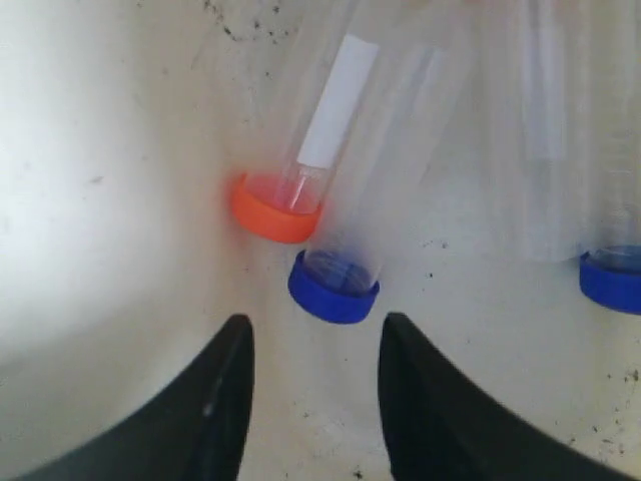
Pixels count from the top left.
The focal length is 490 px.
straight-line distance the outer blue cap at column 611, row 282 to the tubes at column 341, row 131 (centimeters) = 10.6
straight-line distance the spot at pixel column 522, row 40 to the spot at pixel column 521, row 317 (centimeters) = 10.4
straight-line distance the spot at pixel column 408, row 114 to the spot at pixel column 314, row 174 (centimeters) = 4.3
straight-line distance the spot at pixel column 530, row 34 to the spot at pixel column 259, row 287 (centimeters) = 14.5
